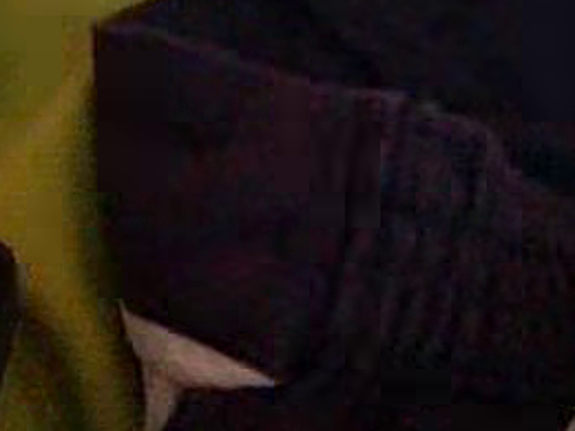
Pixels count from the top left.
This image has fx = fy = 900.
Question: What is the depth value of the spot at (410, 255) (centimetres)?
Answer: It's 10.1 cm away.

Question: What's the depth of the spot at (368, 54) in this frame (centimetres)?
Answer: Close to 11.8 cm.

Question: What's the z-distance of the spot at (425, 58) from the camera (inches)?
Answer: Roughly 4.7 in.

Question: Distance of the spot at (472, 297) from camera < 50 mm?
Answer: Nope

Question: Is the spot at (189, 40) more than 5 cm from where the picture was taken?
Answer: Yep

